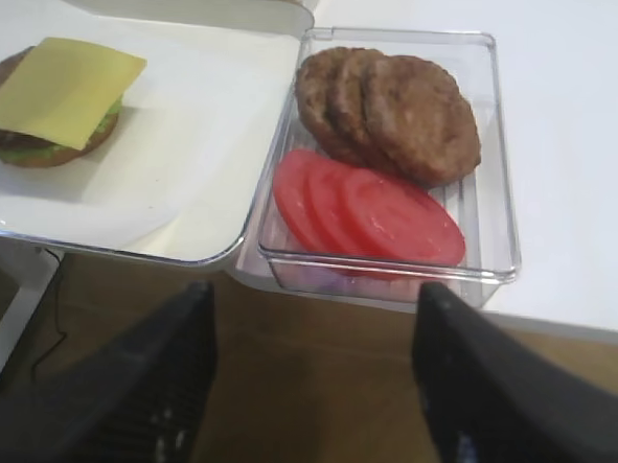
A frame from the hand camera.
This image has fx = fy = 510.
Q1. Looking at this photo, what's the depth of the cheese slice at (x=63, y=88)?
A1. 33.6cm

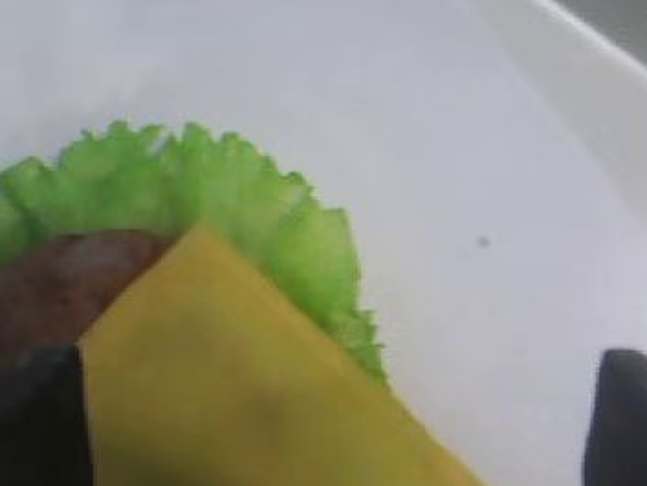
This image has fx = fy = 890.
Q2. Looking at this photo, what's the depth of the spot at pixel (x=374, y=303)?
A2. 21.4cm

